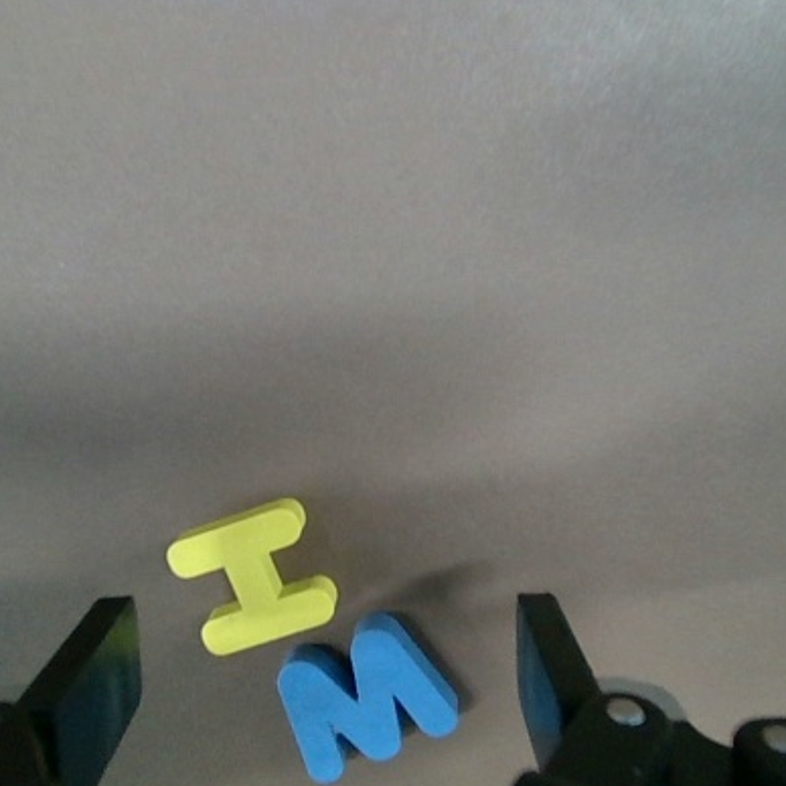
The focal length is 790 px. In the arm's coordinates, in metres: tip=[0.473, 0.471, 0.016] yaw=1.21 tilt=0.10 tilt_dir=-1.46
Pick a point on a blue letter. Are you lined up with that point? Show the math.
Blue letter: at (331, 701)
Spot straight below the gripper: (337, 580)
Offset right in the image ≈ -0.001 m
Offset up in the image ≈ -0.028 m
Image right, in the arm's axes = (cos(yaw), sin(yaw)) = (cos(1.21), sin(1.21)) = (0.353, 0.936)
Image up, in the arm's axes = (-sin(yaw), cos(yaw)) = (-0.936, 0.353)
Move = offset right * image right + offset up * image up = -0.001 * (0.353, 0.936) + (-0.028) * (-0.936, 0.353) = (0.026, -0.011) m
Goal = tip + move = (0.473, 0.471) + (0.026, -0.011) = (0.499, 0.460) m
Distance to move = sqrt(0.026^2 + (-0.011)^2) = 0.028 m
Lined up (within 0.02 m)? 0.028 >= 0.02, so no
